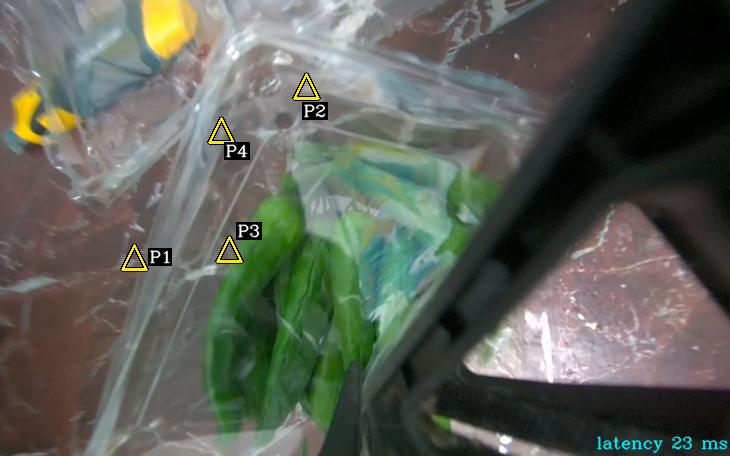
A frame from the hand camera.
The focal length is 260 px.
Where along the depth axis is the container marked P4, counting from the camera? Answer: Close to 0.157 metres.
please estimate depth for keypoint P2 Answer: The camera is 0.151 metres from keypoint P2.
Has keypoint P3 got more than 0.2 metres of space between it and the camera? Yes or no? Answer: no
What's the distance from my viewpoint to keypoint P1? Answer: Somewhere near 0.160 metres.
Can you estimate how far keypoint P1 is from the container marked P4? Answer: roughly 0.093 metres
